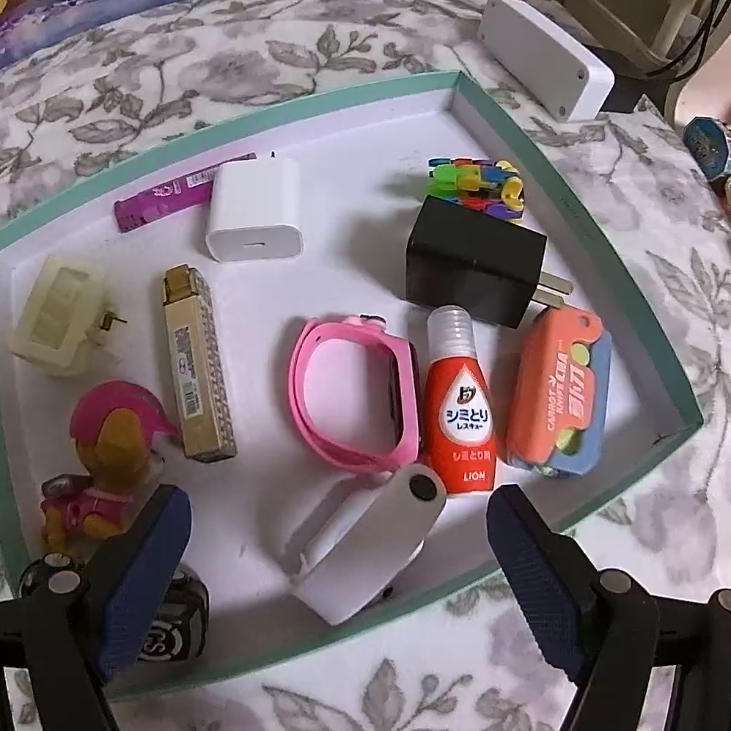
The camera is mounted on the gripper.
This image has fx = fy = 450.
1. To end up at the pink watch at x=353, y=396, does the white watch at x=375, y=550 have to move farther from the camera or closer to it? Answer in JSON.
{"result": "farther"}
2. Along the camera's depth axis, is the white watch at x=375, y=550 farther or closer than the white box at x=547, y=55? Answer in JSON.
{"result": "closer"}
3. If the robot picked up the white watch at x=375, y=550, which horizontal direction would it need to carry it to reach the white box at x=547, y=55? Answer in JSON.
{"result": "right"}
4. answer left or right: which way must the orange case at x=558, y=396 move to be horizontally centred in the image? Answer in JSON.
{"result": "left"}
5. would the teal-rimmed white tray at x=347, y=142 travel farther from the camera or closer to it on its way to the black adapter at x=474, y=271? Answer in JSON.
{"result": "closer"}
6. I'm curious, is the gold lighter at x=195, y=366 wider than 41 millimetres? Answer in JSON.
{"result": false}
